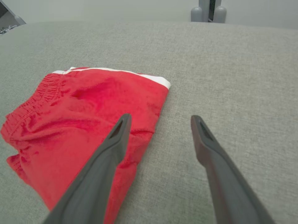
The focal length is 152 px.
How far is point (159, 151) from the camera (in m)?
0.16
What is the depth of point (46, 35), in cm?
34.6
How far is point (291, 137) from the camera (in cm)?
14.3
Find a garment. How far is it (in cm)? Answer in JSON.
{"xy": [70, 124], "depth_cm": 14.5}
